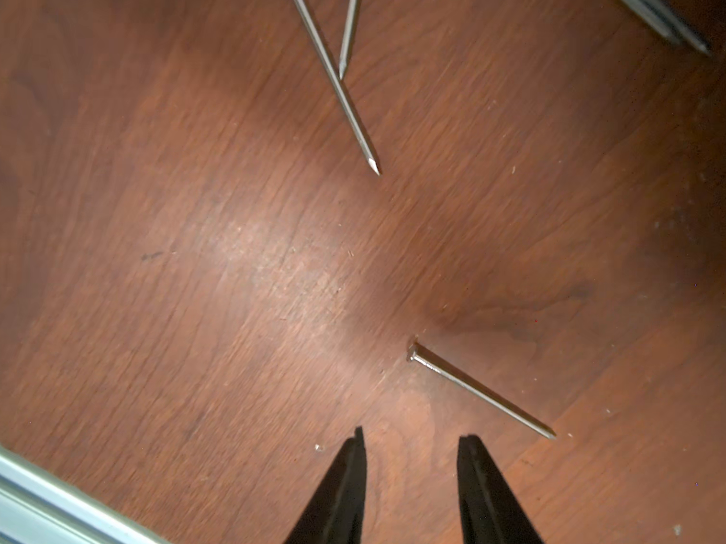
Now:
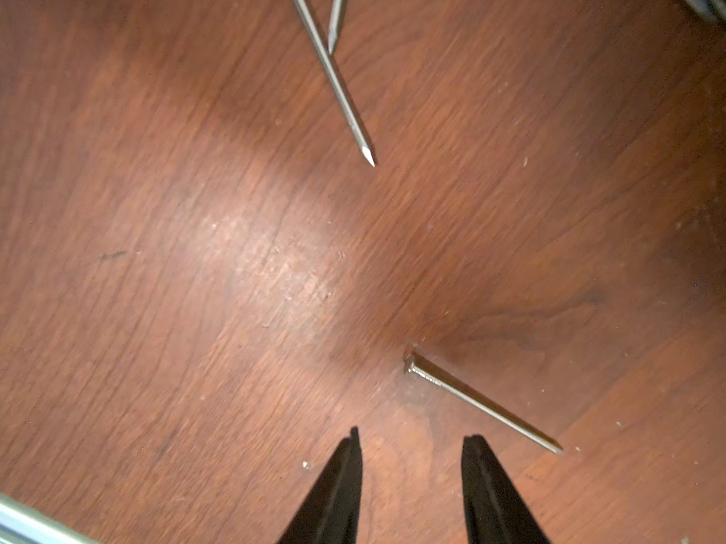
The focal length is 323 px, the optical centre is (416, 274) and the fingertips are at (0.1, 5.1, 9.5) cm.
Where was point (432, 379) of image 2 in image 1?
[433, 367]
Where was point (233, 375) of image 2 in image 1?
[253, 363]
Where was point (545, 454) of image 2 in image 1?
[539, 440]
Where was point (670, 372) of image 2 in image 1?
[655, 362]
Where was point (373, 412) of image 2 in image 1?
[379, 398]
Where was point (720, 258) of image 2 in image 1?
[696, 256]
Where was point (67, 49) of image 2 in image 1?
[119, 80]
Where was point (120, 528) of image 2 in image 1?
[150, 505]
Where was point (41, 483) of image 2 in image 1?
[82, 462]
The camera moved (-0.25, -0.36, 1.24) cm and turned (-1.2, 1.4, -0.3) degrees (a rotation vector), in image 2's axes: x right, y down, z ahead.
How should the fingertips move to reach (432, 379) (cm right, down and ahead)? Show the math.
In image 1: (433, 367)
Lens distortion: small
Corrected for the turn = (433, 367) rotated by (1.2, -1.4, 0.3) degrees = (425, 360)
Disparity in y = 360 - 379 = -19 px
Pixels from centre = 360 - 274 = 86 px
Depth = (focal length * move down - pixels from centre * move ahead) / disparity = (323 * (-0.36) - 86 * 1.24) / (-19) = (-116.28 - 106.64) / (-19) = -222.92 / (-19) = 11.7 cm
Right of the camera ≈ 0.6 cm
Down from the camera ≈ 3.6 cm
Offset = (right, down, depth) - fingertips = (0.6, 3.6, 11.7) - (0.1, 5.1, 9.5) = (0.5, -1.5, 2.2) cm
Between the fingers? no
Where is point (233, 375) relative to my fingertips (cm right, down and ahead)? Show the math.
In image 1: (253, 363)
Lens distortion: small
Corrected for the turn = (253, 363) rotated by (1.2, -1.4, 0.3) degrees = (243, 356)
Disparity in y = 356 - 375 = -19 px
Pixels from centre = 356 - 274 = 82 px
Depth = (focal length * move down - pixels from centre * move ahead) / disparity = (323 * (-0.36) - 82 * 1.24) / (-19) = (-116.28 - 101.68) / (-19) = -217.96 / (-19) = 11.5 cm
Right of the camera ≈ -6.5 cm
Down from the camera ≈ 3.4 cm
Offset = (right, down, depth) - fingertips = (-6.5, 3.4, 11.5) - (0.1, 5.1, 9.5) = (-6.6, -1.7, 2.0) cm
Between the fingers? no
